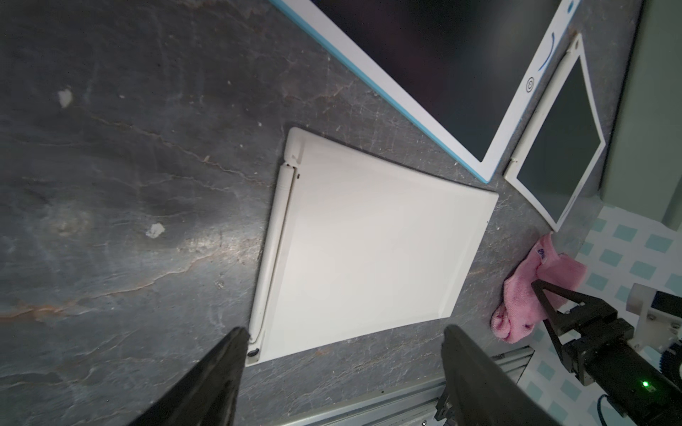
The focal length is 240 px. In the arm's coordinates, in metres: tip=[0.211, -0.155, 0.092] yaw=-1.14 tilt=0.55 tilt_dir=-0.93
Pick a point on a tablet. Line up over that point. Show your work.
Tablet: at (453, 59)
Where the gripper would land: (281, 249)
Gap right in the image ≈ 0.141 m
Gap up in the image ≈ 0.115 m
Image right, in the arm's axes = (cos(yaw), sin(yaw)) = (cos(-1.14), sin(-1.14)) = (0.418, -0.909)
Image up, in the arm's axes = (-sin(yaw), cos(yaw)) = (0.909, 0.418)
Move = gap right × image right + gap up × image up = 0.141 × (0.418, -0.909) + 0.115 × (0.909, 0.418) = (0.163, -0.080) m
Goal = tip + move = (0.211, -0.155) + (0.163, -0.080) = (0.374, -0.235) m
Distance to move = √(0.163² + (-0.080)²) = 0.182 m
Lined up already (within 0.02 m)? 0.182 ≥ 0.02, so no
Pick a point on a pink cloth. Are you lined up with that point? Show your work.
Pink cloth: at (515, 318)
Where the gripper would land: (281, 249)
Gap right in the image ≈ 0.334 m
Gap up in the image ≈ -0.194 m
Image right, in the arm's axes = (cos(yaw), sin(yaw)) = (cos(-1.14), sin(-1.14)) = (0.418, -0.909)
Image up, in the arm's axes = (-sin(yaw), cos(yaw)) = (0.909, 0.418)
Move = gap right × image right + gap up × image up = 0.334 × (0.418, -0.909) + (-0.194) × (0.909, 0.418) = (-0.037, -0.385) m
Goal = tip + move = (0.211, -0.155) + (-0.037, -0.385) = (0.174, -0.540) m
Distance to move = √((-0.037)² + (-0.385)²) = 0.387 m
Lined up (within 0.02 m)? 0.387 ≥ 0.02, so no
